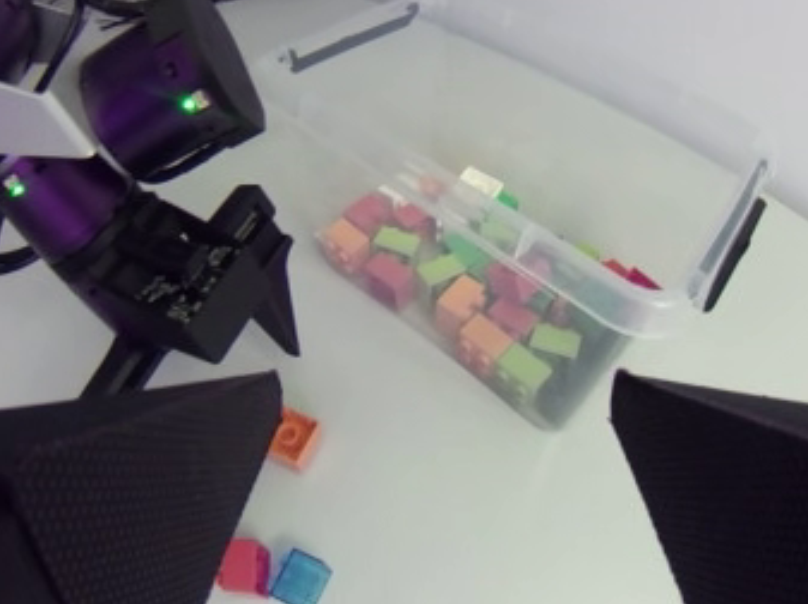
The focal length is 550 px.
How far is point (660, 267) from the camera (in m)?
0.379
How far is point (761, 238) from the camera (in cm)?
48.0
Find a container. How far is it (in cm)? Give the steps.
Position in the image: (535, 188)
Edge pixels: (386, 310), (589, 45)
Size in the image = sqrt((589 - 386)**2 + (310 - 45)**2) = 334 px
Actual size ~ 23.5 cm
Depth = focal length * actual size / size in the image = 550 * 23.5 / 334 = 38.7 cm
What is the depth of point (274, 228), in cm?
28.5
